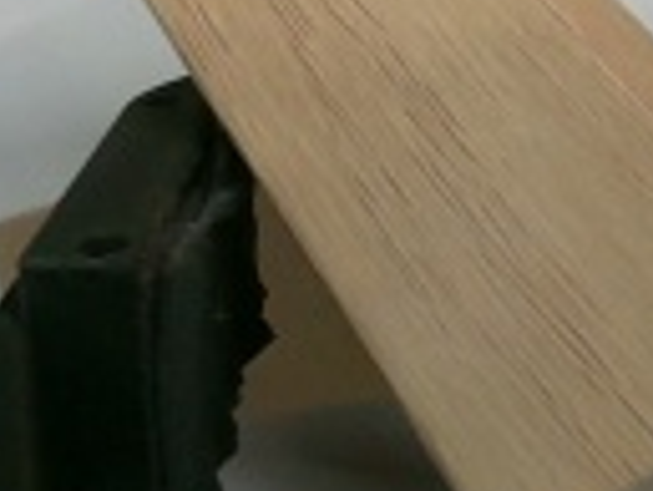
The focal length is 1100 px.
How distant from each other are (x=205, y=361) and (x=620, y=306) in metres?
0.03

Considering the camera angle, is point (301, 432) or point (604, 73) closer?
point (604, 73)

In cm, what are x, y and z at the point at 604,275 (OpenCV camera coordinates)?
(1.9, 0.2, 7.5)

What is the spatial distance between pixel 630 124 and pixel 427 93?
0.050 feet

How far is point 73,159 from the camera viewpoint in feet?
0.72

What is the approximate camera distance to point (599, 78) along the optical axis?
82 millimetres

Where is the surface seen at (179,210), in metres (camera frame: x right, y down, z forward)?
(-0.011, -0.003, 0.083)

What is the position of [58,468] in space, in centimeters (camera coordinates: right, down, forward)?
(-1.8, 1.5, 7.8)

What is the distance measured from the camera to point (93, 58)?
233 mm

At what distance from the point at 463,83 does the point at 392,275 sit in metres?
0.02

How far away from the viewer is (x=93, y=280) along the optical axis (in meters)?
0.07

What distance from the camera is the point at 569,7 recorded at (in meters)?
0.09

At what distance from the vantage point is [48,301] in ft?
0.25

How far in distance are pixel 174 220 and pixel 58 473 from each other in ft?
0.06

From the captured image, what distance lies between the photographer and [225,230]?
3.35 inches

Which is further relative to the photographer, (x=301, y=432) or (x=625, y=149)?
(x=301, y=432)

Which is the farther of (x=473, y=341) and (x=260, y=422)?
(x=260, y=422)

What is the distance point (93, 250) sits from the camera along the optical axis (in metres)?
0.08

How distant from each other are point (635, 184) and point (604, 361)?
0.044 feet

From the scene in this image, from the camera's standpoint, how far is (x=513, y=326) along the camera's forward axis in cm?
7.4
